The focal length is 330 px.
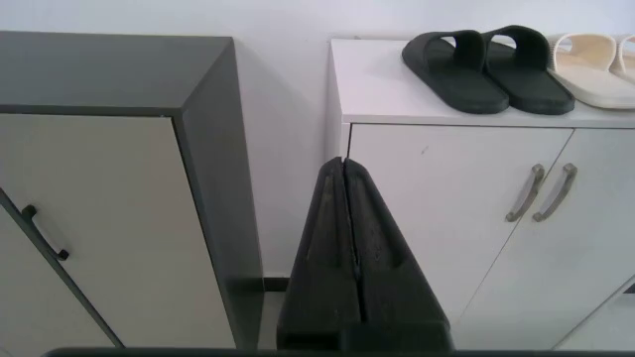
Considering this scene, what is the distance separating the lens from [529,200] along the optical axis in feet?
0.994

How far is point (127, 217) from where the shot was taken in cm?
33.5

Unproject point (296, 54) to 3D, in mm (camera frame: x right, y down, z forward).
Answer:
(-28, -176, 443)

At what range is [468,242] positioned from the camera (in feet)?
1.183

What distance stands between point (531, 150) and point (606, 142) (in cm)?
6.1

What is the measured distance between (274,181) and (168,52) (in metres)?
0.302

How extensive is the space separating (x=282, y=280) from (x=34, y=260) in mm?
576

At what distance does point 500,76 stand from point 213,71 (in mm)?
275

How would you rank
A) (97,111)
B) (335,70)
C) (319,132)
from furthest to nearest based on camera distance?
(319,132)
(335,70)
(97,111)

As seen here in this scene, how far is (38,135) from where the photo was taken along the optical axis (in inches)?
10.40

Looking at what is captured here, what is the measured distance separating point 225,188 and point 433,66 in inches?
10.89

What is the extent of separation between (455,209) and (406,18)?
0.256m

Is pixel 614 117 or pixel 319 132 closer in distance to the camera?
pixel 614 117

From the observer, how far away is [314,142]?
54.8cm

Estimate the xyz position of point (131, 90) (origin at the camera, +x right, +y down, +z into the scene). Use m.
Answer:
(-0.159, -0.079, 0.276)

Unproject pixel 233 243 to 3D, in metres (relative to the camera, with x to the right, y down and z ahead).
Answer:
(-0.123, 0.090, 0.478)

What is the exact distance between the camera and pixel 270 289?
0.899m

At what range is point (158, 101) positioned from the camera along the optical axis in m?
0.261

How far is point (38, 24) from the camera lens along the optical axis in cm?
41.3

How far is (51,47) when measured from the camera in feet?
1.200

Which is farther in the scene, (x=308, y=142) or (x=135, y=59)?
(x=308, y=142)

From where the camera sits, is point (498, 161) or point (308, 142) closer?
point (498, 161)

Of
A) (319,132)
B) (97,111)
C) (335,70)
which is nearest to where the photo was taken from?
(97,111)
